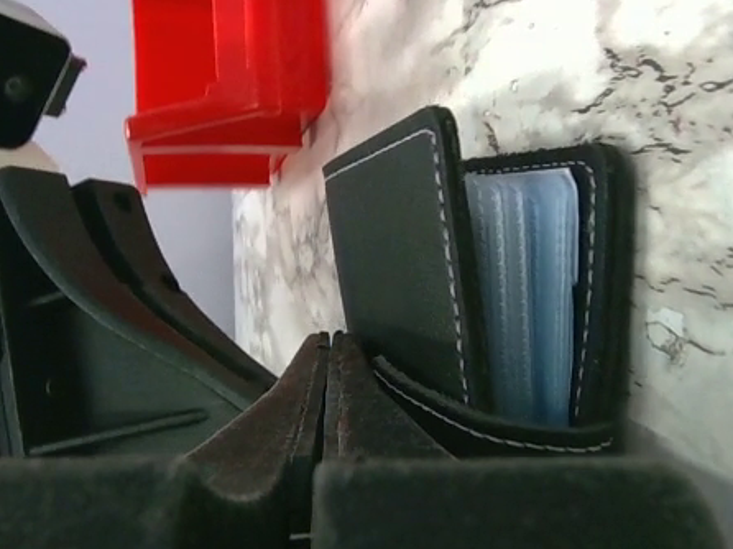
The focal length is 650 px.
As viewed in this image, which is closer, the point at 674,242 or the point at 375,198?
the point at 674,242

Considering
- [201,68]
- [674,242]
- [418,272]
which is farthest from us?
[201,68]

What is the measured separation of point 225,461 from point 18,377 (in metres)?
0.117

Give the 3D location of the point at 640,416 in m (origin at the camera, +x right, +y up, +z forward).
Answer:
(0.042, -0.022, 0.099)

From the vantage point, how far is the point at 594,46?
0.109 meters

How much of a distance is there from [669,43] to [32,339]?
0.536 ft

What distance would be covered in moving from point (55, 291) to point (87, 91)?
53.6 cm

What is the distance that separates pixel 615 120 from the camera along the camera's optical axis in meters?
0.105

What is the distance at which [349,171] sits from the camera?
142 millimetres

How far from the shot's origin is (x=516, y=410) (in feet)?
0.356

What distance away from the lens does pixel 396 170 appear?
0.120 meters

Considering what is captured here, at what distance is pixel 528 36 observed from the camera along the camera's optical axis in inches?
5.03

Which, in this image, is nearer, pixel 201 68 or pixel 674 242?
pixel 674 242

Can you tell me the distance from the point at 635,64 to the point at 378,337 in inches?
2.79

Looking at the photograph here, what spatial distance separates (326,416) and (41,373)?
4.39 inches

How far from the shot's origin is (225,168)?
14.83 inches

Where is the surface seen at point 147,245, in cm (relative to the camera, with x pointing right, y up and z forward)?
(-7.0, 0.9, 20.4)

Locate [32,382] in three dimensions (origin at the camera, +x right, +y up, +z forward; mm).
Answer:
(-89, -29, 170)

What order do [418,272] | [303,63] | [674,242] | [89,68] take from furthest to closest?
[89,68], [303,63], [418,272], [674,242]

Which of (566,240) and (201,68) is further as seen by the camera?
(201,68)

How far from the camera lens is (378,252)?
0.134 metres

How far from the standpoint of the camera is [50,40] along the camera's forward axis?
0.211 meters

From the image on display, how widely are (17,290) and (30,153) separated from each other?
0.274 ft
